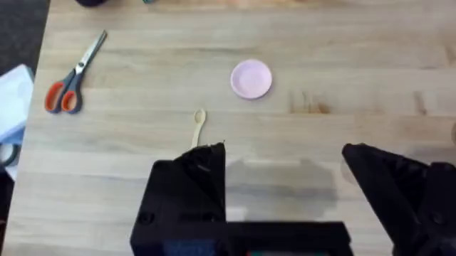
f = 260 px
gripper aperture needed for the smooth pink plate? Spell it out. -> Three inches.
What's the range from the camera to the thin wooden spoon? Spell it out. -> Twenty inches.
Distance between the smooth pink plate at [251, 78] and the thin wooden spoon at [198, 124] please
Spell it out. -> Five inches.
